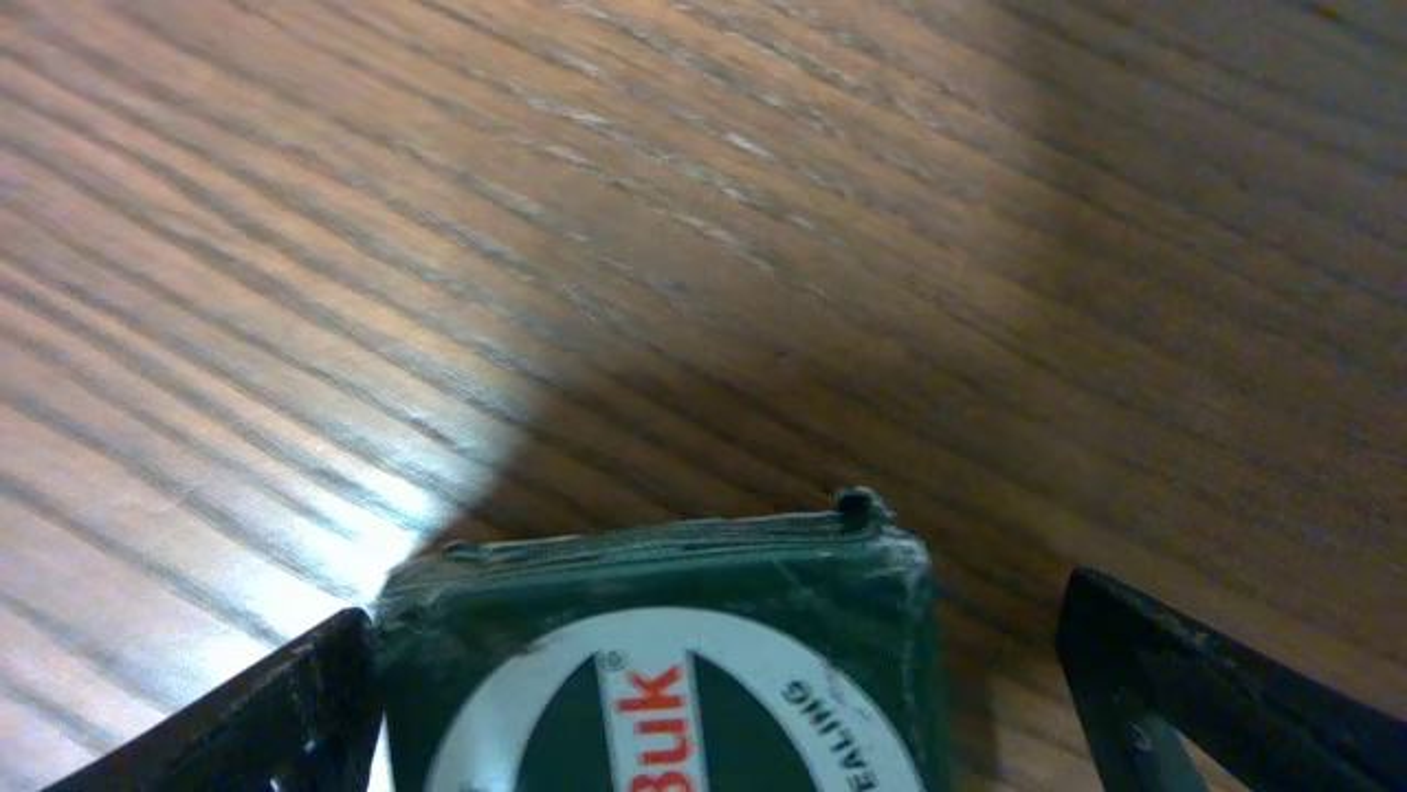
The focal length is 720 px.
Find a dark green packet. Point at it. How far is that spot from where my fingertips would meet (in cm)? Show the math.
Where the fingertips would meet: at (695, 655), depth ≈ 9.5 cm
Dark green packet: at (695, 656), depth ≈ 7.5 cm
Ahead = object depth - fingertip depth = 7.5 - 9.5 = -2.0 cm
Right of the fingertips ≈ 0.0 cm
Down from the fingertips ≈ -0.7 cm
Total distance = sqrt(ahead^2 + right^2 + down^2) = sqrt((-2.0)^2 + 0.0^2 + (-0.7)^2) = 2.1 cm
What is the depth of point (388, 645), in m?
0.076
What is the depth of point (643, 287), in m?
0.098
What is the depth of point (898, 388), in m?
0.098
